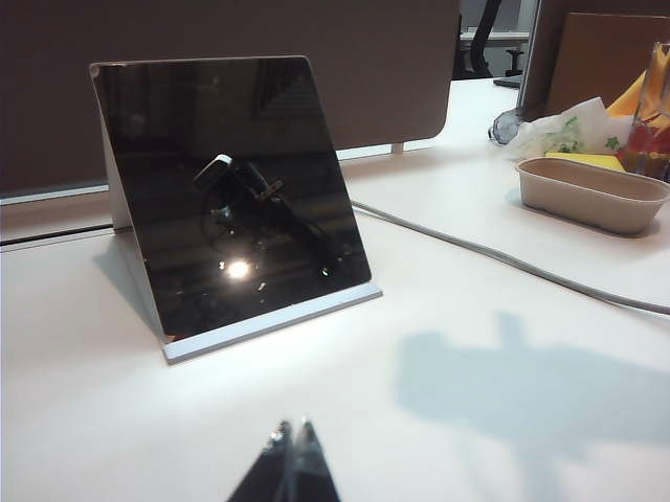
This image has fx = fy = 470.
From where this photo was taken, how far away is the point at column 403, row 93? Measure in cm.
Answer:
about 80.9 cm
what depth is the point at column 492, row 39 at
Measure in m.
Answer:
about 3.359 m
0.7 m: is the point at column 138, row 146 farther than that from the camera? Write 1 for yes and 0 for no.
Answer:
0
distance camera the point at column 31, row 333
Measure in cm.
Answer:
about 38.1 cm
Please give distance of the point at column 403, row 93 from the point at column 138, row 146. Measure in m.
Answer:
about 0.536 m
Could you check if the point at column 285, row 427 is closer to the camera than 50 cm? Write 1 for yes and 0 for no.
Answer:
1
